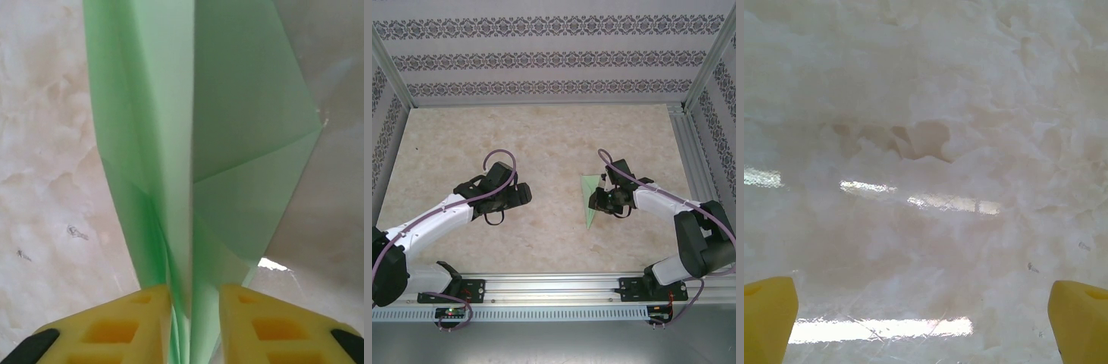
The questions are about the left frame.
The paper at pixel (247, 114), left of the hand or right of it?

Right.

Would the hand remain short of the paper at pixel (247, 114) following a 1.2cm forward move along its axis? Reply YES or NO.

YES.

